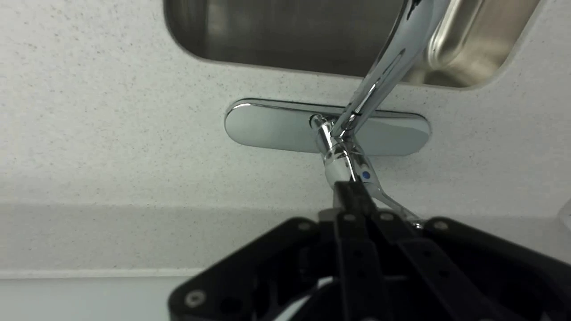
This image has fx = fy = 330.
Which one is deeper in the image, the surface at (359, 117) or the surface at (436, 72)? surface at (436, 72)
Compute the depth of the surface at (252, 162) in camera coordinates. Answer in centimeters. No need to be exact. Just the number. 43
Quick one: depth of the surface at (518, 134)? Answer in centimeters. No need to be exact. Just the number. 43
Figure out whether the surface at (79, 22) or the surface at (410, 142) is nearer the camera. surface at (79, 22)
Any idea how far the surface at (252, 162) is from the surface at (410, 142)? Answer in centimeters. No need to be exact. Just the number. 20
